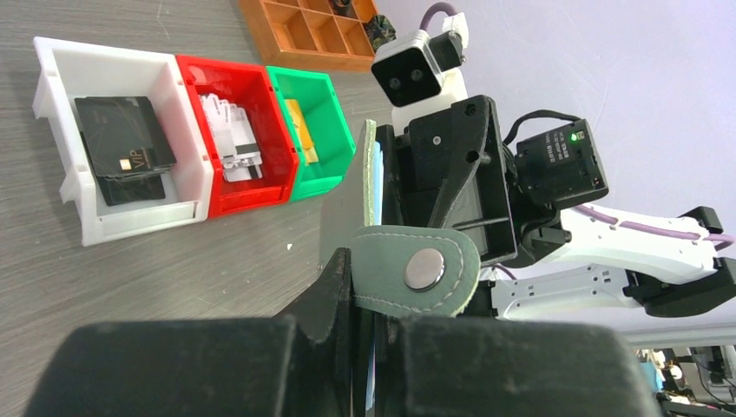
Depth order question: does the point at (458, 148) come after the point at (316, 221) going away from the camera? Answer yes or no.
Answer: no
Which is the far one, the point at (423, 257) or the point at (698, 212)?
Answer: point at (698, 212)
Please determine how far apart the point at (447, 149) and the point at (316, 221) are. Give it in mm. Leave out the unit.
Answer: 369
Report the depth value at the point at (84, 91). Give it in mm. Leave out the unit.
Answer: 378
Can you measure the point at (84, 91) to the point at (603, 223), in mm? Leave out the unit.
Answer: 543
